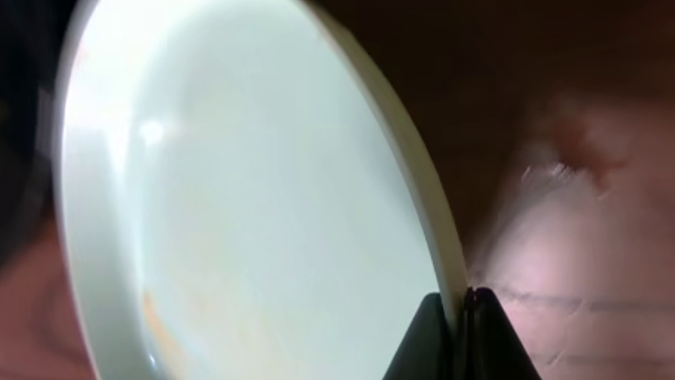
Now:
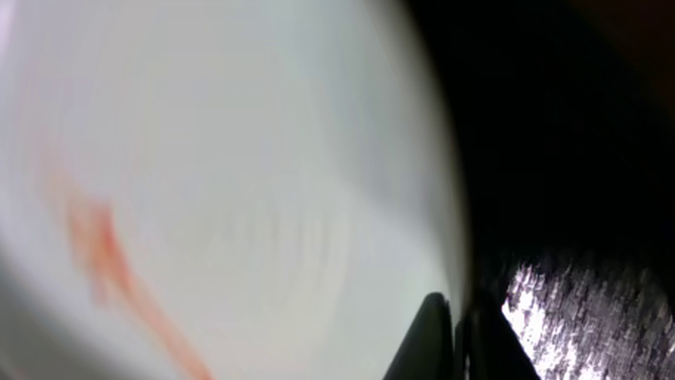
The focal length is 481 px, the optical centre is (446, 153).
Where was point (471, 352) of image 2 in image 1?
on the gripper
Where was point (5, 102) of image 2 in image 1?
out of view
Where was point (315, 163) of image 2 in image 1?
out of view
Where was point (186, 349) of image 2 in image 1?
out of view
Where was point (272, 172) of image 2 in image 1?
out of view
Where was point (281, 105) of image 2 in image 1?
out of view
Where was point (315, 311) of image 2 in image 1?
out of view
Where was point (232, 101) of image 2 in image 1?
out of view
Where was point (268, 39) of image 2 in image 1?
out of view
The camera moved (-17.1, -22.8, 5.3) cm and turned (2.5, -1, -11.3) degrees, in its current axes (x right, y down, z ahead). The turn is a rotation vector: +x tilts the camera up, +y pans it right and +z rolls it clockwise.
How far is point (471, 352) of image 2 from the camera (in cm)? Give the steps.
Same point in image 1: it moves with the camera, so can't triangulate
Depth ≈ 6.8 cm
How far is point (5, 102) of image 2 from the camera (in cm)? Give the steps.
Same point in image 1: out of view, so can't triangulate
Depth ≈ 15.0 cm
